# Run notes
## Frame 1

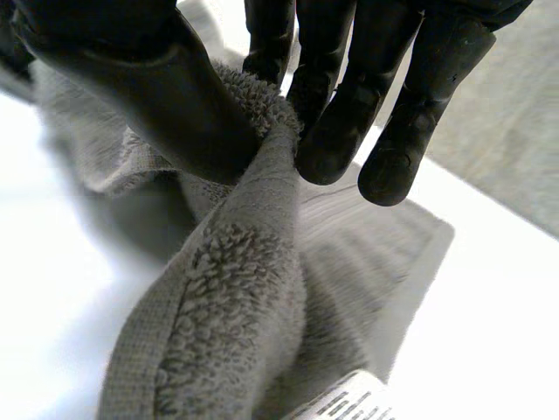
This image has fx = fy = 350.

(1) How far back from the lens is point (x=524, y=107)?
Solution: 602 mm from the camera.
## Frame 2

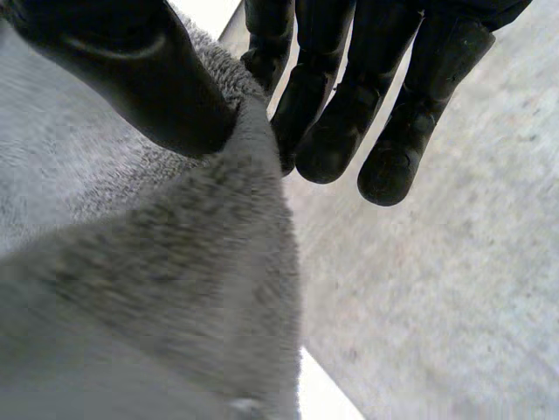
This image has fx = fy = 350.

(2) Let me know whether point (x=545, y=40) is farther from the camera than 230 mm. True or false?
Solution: true
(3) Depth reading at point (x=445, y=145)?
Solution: I'd say 629 mm.
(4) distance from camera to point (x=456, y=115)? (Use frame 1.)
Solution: It's about 678 mm away.
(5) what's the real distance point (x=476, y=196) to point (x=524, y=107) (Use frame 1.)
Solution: They're about 174 mm apart.
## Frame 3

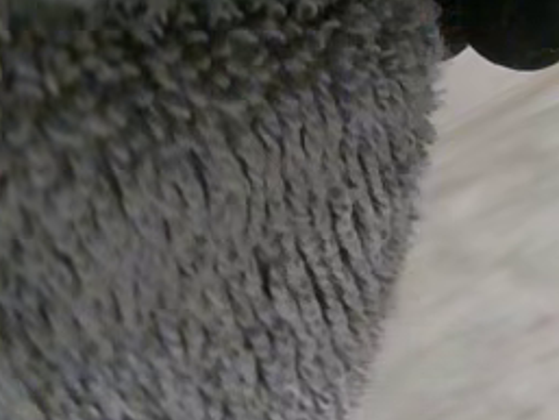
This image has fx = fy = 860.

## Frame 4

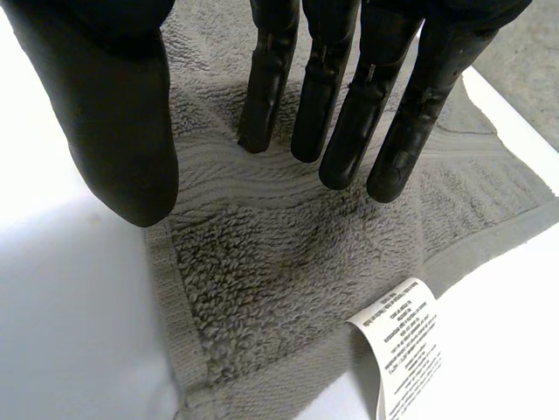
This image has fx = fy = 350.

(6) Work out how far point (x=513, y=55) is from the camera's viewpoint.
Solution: Roughly 555 mm.
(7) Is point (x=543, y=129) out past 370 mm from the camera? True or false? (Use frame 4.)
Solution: true
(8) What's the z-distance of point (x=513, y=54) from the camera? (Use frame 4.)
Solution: Roughly 554 mm.
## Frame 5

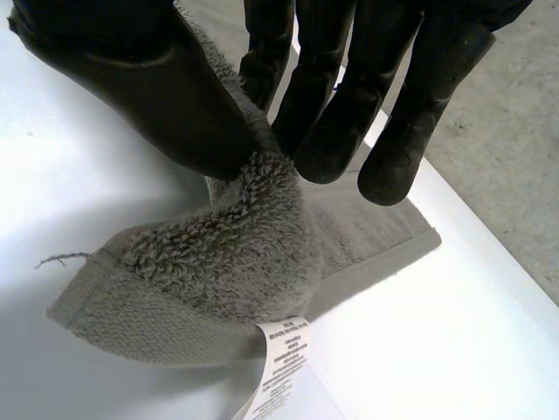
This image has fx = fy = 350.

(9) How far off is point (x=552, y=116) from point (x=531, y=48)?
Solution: Just about 108 mm.
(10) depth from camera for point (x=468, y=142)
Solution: 591 mm from the camera.
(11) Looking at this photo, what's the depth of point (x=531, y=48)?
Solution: It's 517 mm away.
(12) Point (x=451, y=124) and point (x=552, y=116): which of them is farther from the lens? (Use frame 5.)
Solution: point (x=451, y=124)
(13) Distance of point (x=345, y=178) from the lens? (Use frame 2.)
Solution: Point (x=345, y=178) sits about 723 mm away.
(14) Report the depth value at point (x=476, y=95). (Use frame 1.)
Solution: 651 mm from the camera.
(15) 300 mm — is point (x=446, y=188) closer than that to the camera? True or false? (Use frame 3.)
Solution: false
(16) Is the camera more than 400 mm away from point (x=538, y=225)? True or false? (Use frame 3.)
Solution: true
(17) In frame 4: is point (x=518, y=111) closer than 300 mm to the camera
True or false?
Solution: false
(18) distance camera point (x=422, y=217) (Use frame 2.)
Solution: Its depth is about 639 mm.
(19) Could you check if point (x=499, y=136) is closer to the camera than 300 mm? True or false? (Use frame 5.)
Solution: false
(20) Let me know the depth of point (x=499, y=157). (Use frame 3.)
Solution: That's 610 mm.
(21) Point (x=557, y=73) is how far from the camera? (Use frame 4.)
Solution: 524 mm, roughly.
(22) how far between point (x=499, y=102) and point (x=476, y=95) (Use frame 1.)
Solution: approx 42 mm
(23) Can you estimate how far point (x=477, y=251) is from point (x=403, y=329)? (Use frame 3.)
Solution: Just about 75 mm.
